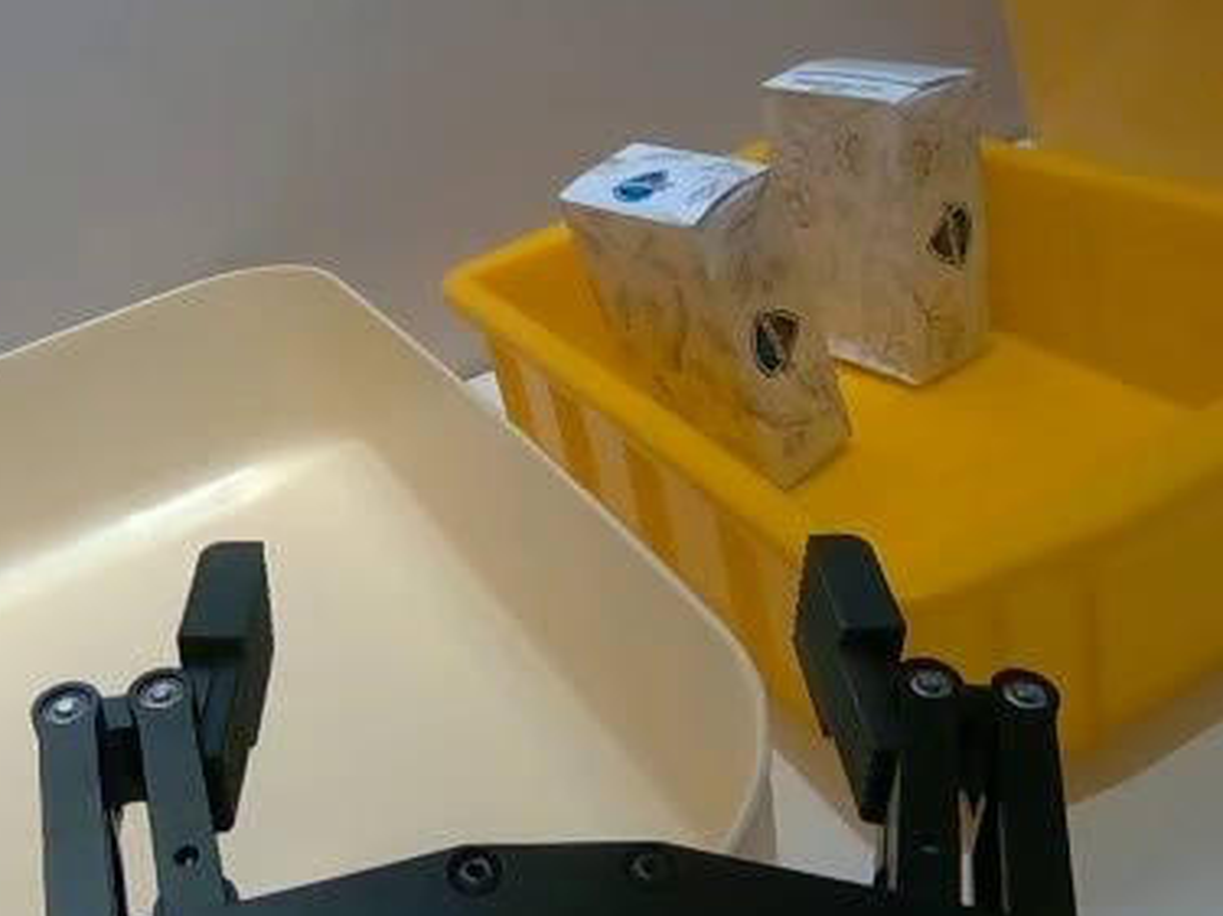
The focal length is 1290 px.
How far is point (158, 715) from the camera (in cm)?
15.5
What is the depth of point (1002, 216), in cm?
41.6
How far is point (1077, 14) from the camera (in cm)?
46.8
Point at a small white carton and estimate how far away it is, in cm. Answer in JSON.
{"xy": [679, 233], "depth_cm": 34.6}
